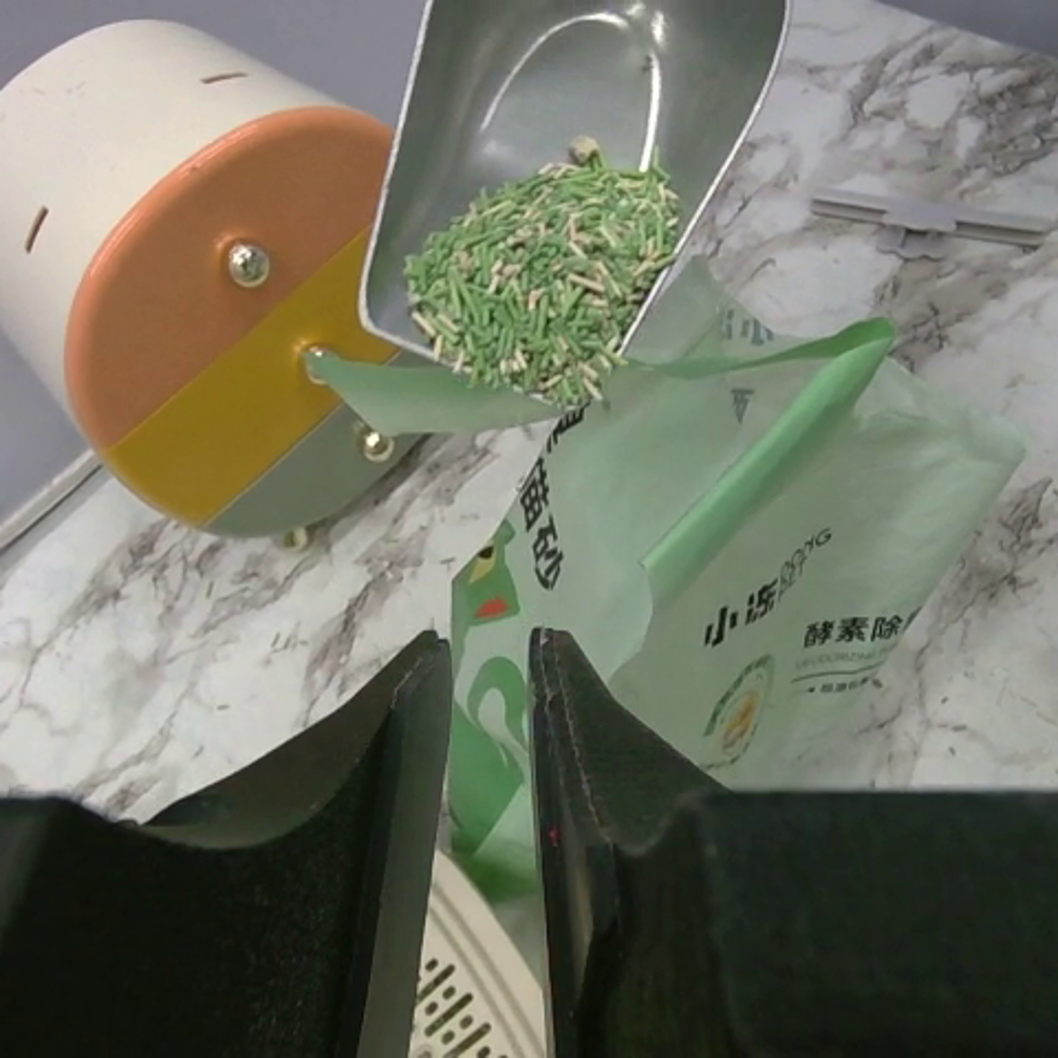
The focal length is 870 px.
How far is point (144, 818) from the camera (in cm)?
52.1
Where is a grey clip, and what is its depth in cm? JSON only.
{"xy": [915, 225], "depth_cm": 55.1}
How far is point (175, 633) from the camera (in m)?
0.573
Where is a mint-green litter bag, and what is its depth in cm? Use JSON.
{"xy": [735, 527], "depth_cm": 20.7}
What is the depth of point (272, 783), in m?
0.081
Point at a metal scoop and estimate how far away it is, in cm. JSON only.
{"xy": [657, 78], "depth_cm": 22.5}
